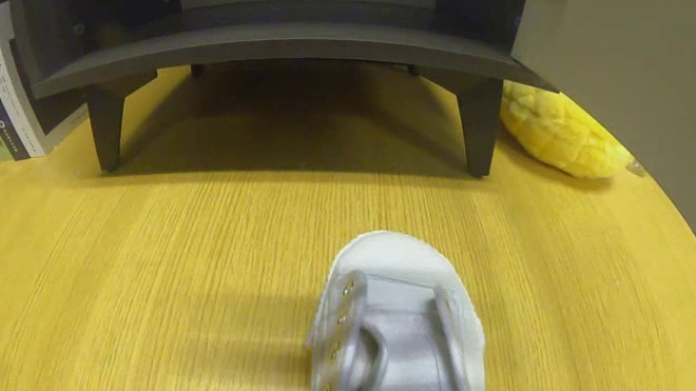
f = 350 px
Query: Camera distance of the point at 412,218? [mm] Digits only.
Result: 236
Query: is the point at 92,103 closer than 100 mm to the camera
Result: nope
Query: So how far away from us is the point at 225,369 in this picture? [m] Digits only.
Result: 0.145
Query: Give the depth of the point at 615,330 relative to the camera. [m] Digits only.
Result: 0.167
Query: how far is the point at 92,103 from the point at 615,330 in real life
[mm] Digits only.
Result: 437
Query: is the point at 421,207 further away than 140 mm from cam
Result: yep
